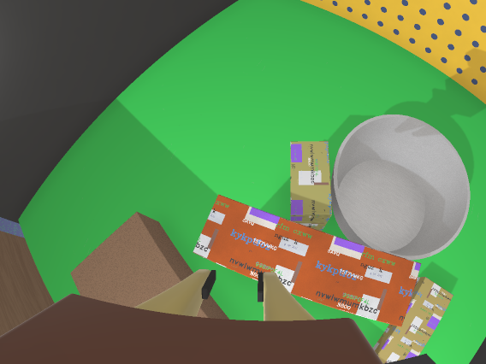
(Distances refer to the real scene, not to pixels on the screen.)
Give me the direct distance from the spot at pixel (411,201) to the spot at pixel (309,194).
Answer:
around 232 millimeters
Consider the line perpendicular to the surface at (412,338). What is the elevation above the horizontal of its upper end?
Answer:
around 90 deg
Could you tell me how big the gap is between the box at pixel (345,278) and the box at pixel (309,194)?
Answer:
around 13 millimeters
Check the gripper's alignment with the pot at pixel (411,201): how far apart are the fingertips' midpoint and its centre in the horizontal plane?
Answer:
around 214 millimeters
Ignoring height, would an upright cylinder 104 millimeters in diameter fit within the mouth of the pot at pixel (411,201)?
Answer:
yes
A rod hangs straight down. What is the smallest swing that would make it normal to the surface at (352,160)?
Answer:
around 77 deg
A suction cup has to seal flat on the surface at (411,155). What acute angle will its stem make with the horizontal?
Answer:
around 11 deg
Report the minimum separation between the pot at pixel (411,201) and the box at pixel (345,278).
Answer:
around 6 millimeters
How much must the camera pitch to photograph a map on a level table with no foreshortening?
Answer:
around 23 deg
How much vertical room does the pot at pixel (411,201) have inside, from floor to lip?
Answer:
around 113 millimeters
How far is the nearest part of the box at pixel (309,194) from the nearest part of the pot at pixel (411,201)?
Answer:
around 7 millimeters
